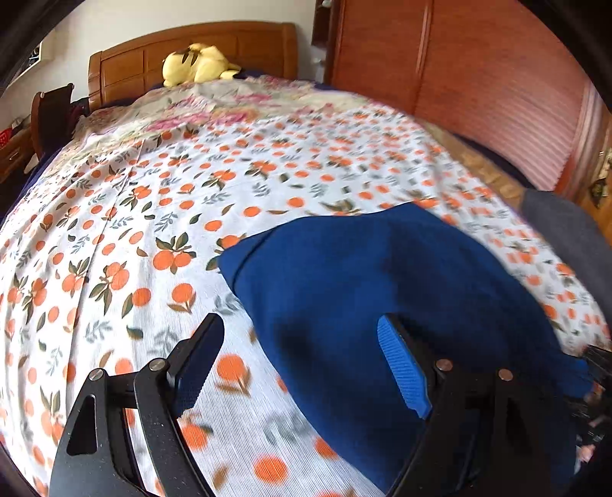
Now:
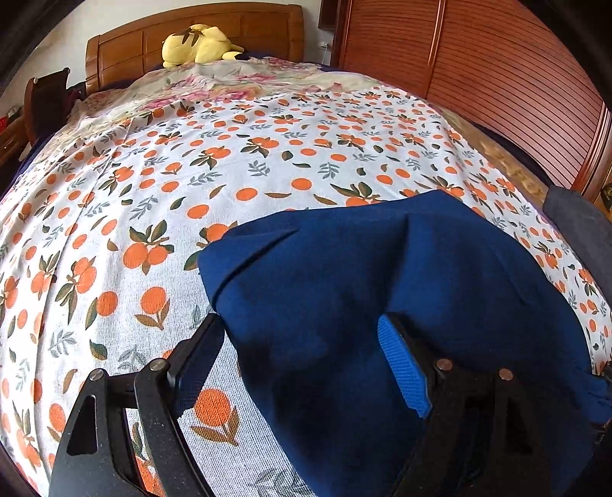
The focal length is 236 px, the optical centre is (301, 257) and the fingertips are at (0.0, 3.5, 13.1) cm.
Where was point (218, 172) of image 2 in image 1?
[227, 193]
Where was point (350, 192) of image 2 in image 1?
[336, 208]
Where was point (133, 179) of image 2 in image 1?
[152, 197]
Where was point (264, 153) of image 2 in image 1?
[265, 176]
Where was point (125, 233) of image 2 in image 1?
[152, 242]
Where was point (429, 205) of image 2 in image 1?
[401, 215]
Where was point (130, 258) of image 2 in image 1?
[159, 262]
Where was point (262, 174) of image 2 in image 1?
[264, 194]
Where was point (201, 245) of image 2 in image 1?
[218, 252]
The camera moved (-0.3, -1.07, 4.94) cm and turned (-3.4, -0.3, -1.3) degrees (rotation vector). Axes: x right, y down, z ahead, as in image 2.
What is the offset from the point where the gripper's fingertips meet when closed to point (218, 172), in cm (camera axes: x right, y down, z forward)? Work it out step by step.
In image 1: (227, 193)
Lens distortion: too large to triangulate
Depth ≈ 21.4 cm
Right of the camera ≈ -8.3 cm
Down from the camera ≈ -8.4 cm
Offset = (right, down, depth) - fingertips = (-8.3, -8.4, 21.4) - (0.0, 3.5, 13.1) = (-8.3, -11.9, 8.3) cm
Between the fingers? no
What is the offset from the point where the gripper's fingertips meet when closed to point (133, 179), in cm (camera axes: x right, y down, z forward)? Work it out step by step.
In image 1: (152, 197)
Lens distortion: too large to triangulate
Depth ≈ 20.6 cm
Right of the camera ≈ -19.1 cm
Down from the camera ≈ -8.8 cm
Offset = (right, down, depth) - fingertips = (-19.1, -8.8, 20.6) - (0.0, 3.5, 13.1) = (-19.1, -12.3, 7.5) cm
Between the fingers? no
